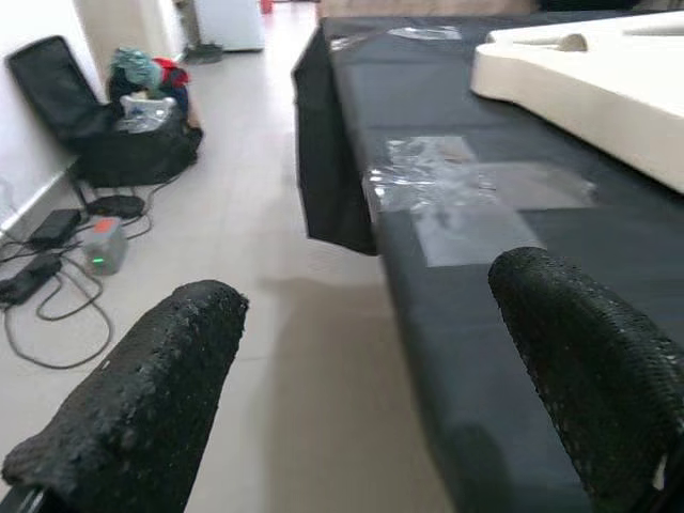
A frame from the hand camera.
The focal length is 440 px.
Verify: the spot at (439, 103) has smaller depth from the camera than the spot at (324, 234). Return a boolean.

true

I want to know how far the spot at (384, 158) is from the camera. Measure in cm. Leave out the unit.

29.7

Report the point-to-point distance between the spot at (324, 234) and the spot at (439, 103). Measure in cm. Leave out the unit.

66.1

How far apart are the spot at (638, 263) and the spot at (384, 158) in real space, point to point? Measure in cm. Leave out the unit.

16.2

